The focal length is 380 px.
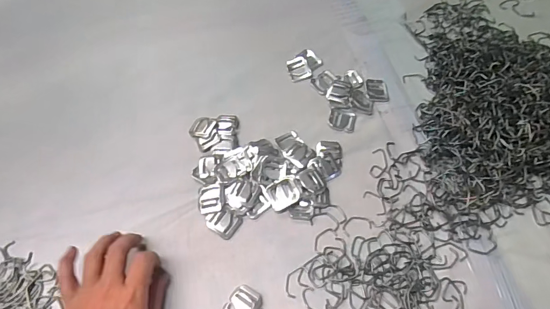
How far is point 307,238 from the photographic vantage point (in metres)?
0.41

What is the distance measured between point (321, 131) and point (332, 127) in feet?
0.06

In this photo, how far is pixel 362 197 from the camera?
1.434 feet

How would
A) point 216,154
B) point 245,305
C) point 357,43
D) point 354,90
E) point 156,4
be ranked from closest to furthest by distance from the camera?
point 245,305
point 216,154
point 354,90
point 357,43
point 156,4

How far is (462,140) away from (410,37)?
0.20 m

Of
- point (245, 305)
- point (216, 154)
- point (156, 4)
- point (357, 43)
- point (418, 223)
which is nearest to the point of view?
point (245, 305)

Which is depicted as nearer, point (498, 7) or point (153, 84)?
point (153, 84)

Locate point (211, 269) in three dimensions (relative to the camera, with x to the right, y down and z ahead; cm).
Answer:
(-6.7, 12.1, 39.9)

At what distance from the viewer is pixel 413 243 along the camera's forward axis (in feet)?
1.33

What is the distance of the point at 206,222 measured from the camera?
423mm

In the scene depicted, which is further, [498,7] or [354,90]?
[498,7]

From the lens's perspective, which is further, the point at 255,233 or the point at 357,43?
the point at 357,43

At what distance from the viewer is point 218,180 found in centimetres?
44.2

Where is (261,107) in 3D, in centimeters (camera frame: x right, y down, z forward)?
(-1.9, -6.4, 51.1)

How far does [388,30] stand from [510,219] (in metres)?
0.32

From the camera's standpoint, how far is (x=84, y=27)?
1.975 ft

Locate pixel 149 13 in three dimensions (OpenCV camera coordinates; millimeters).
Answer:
(-208, -233, 623)

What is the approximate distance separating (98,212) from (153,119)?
0.464ft

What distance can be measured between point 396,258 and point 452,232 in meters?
0.07

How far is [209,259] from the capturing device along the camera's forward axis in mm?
405

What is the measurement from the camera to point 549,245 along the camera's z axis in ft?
1.33

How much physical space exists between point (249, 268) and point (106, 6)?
508mm

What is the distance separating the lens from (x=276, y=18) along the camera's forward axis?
0.61 meters
